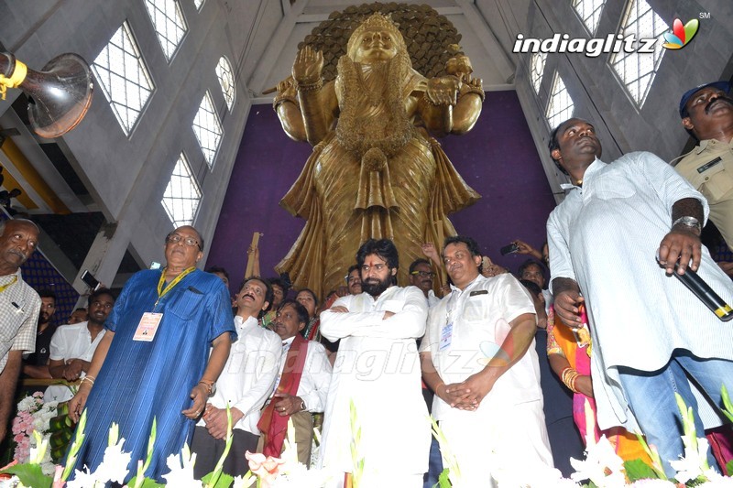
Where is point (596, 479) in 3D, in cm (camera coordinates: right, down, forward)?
(29, 30, 69)

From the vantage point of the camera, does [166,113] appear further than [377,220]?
Yes

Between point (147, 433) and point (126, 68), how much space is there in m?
5.56

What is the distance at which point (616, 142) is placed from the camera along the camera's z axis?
6.32 m

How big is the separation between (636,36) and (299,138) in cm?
384

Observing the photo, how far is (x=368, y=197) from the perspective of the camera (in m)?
4.42

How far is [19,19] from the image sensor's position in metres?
4.44

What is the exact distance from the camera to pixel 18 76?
60.9 inches

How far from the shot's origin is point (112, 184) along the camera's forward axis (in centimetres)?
582

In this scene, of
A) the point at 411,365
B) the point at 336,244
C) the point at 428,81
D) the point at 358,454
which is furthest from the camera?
the point at 428,81

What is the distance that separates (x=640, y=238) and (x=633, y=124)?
16.5ft

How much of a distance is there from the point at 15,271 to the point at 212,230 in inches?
224

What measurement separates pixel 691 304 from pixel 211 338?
1575mm

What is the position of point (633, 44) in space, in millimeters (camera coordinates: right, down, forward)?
(2887, -2159, 5914)

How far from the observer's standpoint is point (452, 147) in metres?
8.49

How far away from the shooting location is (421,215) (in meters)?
4.57

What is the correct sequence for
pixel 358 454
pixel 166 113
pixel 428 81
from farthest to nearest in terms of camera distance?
pixel 166 113
pixel 428 81
pixel 358 454

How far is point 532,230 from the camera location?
24.1ft

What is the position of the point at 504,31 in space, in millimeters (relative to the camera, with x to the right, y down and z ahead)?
(2426, -3739, 9625)

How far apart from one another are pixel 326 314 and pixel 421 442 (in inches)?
24.2

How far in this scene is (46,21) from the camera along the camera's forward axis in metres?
4.71

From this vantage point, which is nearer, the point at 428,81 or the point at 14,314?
the point at 14,314

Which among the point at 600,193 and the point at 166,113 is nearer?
the point at 600,193
